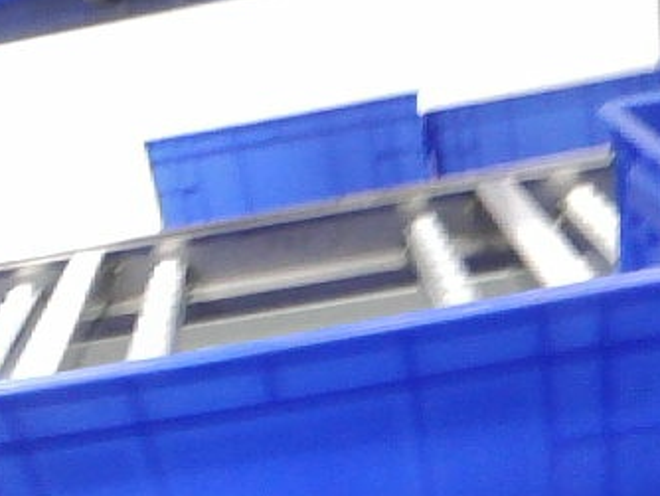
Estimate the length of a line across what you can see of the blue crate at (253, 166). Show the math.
Real span ≈ 42.0 cm
Opposite edges: (157, 185), (422, 137)
Span in pixels = √((422 − 157)² + (185 − 137)²) = 269 px
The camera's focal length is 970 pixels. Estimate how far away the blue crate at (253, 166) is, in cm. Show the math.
Depth = focal length × real span ÷ span in pixels = 970 × 42.0 ÷ 269 = 151.4 cm
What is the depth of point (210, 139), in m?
1.52
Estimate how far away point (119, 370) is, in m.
0.49
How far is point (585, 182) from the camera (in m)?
1.12
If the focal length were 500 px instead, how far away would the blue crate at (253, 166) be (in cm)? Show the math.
Depth = focal length × real span ÷ span in pixels = 500 × 42.0 ÷ 269 = 78.1 cm
